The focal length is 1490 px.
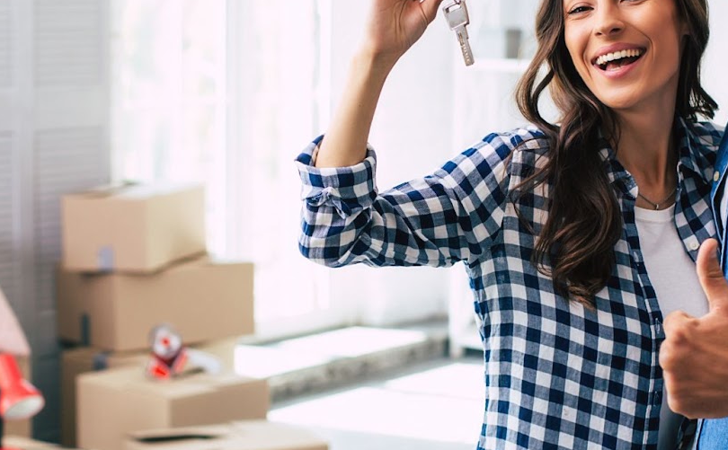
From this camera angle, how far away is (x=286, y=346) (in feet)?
20.5

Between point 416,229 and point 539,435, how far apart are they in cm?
25

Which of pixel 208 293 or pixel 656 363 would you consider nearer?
pixel 656 363

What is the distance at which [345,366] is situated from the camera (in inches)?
238

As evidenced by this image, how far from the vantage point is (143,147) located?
578 cm

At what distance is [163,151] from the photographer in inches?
231

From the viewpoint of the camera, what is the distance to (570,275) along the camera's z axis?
1.53 metres

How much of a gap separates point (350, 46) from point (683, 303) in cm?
510

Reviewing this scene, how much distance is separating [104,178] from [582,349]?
3722mm

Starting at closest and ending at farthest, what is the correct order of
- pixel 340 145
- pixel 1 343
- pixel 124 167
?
pixel 340 145, pixel 1 343, pixel 124 167

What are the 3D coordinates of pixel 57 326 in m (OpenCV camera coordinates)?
(-0.99, 0.33, 4.83)

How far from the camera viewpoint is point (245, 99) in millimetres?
6136

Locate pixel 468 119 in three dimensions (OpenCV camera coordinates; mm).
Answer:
(464, -471, 6603)

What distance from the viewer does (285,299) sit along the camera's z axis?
6.49 m

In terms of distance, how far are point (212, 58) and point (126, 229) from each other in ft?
5.31

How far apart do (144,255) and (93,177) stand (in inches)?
24.6

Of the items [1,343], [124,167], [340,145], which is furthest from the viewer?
[124,167]

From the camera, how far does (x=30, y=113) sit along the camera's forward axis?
4.83m

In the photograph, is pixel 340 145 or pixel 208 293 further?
pixel 208 293

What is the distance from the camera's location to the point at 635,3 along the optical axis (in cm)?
161

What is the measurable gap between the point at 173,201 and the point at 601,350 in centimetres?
321

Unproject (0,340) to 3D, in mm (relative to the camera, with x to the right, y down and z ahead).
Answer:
(-1053, 336, 4320)
